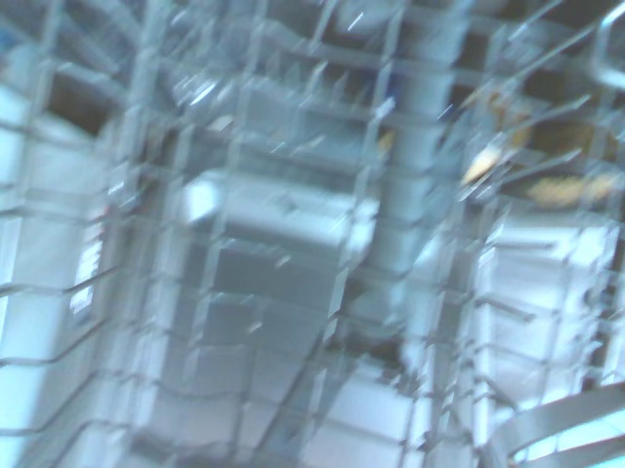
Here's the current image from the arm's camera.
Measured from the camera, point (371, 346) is 338 millimeters away.
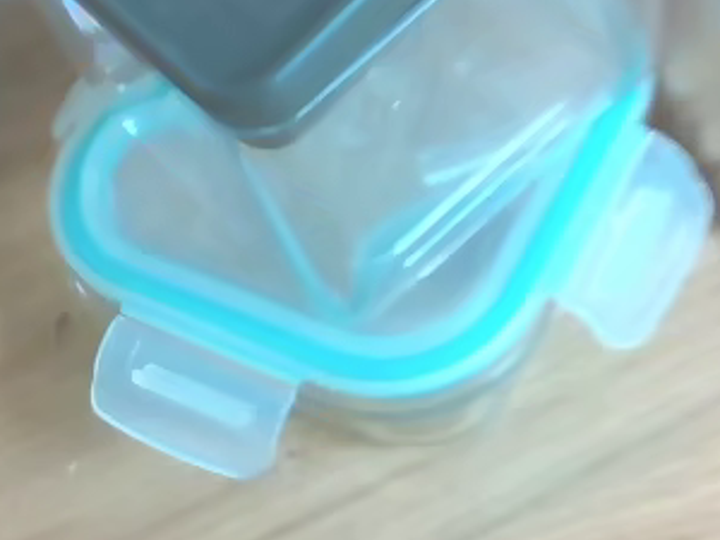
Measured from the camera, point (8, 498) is 397 millimeters away.
